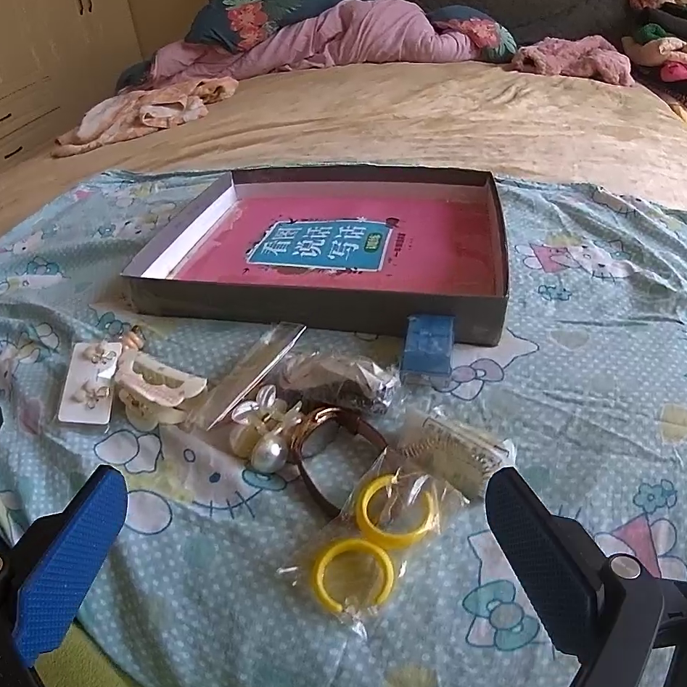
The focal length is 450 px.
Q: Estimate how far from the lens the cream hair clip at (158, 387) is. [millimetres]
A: It's about 275 mm away.
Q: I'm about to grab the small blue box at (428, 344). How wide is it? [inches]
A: Roughly 1.2 in.
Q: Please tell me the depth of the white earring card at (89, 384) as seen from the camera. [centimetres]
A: Roughly 28.5 cm from the viewpoint.
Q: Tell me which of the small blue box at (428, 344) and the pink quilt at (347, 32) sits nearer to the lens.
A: It looks like the small blue box is nearer.
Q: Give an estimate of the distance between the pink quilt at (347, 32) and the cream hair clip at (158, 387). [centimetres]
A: Roughly 149.2 cm in a straight line.
